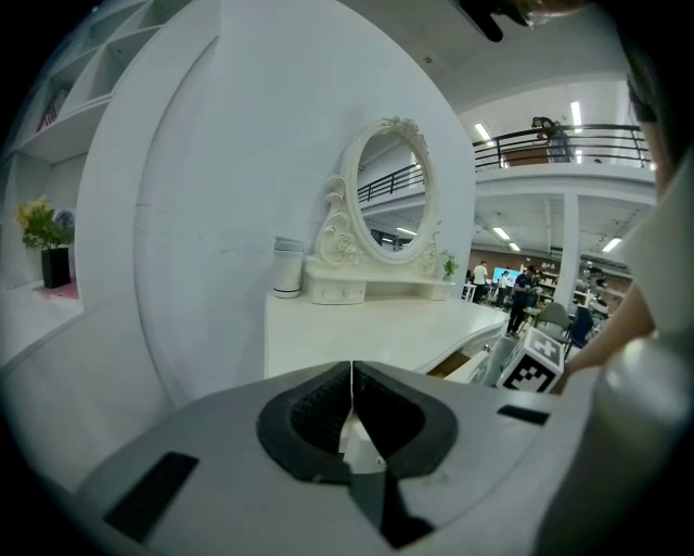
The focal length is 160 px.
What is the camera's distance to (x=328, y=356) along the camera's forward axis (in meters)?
0.244

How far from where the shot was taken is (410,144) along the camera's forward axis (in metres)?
0.654

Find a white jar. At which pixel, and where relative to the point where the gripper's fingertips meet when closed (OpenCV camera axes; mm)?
[287, 266], offset (-185, -87, 351)

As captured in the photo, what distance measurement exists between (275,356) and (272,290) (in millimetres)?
300

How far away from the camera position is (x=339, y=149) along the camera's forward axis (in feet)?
1.795

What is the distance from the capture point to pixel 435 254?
0.826m

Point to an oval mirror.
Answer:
[390,190]

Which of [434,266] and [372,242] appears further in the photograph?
[434,266]

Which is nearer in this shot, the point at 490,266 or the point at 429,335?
the point at 429,335

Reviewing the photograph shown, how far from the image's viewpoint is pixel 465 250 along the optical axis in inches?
42.80

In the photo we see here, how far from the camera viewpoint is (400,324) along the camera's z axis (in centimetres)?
40.7

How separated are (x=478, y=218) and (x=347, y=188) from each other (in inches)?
203.50

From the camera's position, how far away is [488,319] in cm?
50.6

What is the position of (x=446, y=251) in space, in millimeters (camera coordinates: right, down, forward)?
(544, -147, 818)

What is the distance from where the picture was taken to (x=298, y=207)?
0.538 metres

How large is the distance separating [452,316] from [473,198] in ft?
3.844

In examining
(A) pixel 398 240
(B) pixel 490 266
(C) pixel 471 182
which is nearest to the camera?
(A) pixel 398 240

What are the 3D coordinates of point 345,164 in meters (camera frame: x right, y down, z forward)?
(-0.010, -0.417, 0.527)

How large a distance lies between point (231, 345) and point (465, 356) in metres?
0.775
